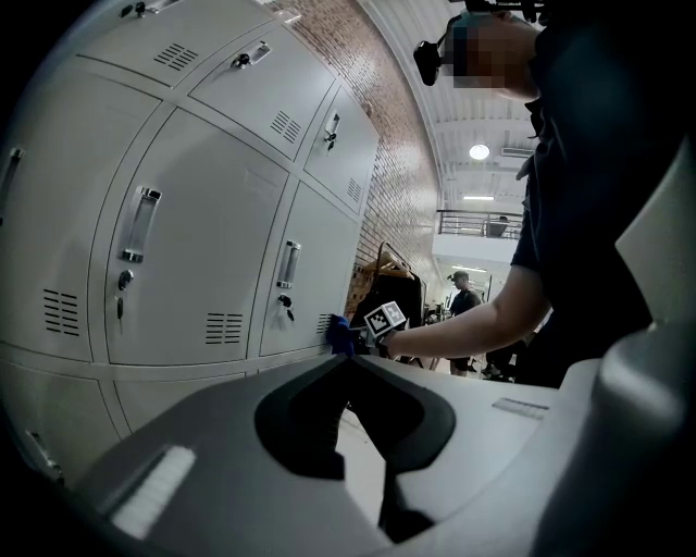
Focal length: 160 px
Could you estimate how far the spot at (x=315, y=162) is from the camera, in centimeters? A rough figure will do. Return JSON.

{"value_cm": 38}

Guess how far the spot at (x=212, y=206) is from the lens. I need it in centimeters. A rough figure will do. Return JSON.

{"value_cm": 22}

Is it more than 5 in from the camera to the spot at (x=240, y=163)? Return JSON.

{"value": true}

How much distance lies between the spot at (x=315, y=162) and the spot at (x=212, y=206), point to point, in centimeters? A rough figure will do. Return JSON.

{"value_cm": 28}

